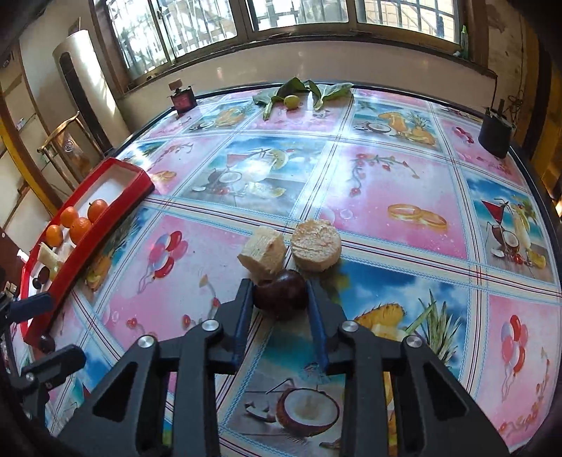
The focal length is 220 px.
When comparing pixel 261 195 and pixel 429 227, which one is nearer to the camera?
pixel 429 227

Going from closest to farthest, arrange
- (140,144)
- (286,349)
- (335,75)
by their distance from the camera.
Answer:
(286,349), (140,144), (335,75)

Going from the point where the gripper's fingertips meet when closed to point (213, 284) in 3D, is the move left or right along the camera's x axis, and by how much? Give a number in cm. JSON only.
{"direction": "left", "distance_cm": 4.4}

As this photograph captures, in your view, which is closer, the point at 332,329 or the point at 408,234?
the point at 332,329

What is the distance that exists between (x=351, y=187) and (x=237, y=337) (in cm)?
14.4

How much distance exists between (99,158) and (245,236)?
180.3cm

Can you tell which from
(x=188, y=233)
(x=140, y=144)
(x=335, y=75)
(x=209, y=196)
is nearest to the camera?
(x=188, y=233)

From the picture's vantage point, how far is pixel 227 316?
83mm

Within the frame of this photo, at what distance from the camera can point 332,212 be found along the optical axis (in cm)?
15.5

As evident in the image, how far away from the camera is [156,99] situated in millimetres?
1202

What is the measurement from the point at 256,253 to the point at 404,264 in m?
0.092

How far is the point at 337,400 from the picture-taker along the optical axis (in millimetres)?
82

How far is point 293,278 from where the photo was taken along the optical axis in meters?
0.107

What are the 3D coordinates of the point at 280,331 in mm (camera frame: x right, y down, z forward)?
(1, 55, 111)

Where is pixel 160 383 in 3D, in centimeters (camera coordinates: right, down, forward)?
(-4.2, 5.4, 5.4)

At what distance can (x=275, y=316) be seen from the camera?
4.39 inches

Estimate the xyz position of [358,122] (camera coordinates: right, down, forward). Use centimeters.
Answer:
(10.3, -13.9, 23.8)

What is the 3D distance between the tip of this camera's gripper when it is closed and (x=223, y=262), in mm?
45

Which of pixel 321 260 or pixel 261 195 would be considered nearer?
pixel 321 260

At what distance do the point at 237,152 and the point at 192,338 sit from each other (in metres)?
0.210

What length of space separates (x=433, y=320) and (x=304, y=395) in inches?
3.30

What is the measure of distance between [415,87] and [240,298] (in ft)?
3.767

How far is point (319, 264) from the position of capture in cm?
11.4

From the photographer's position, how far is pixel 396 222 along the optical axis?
0.140 metres

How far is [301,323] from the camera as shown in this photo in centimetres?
11.2

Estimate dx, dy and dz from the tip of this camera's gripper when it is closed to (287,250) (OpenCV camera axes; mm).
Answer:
(5, -24, 13)

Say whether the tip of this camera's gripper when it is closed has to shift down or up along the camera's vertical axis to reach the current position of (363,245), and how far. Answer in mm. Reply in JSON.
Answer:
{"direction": "up", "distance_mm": 27}
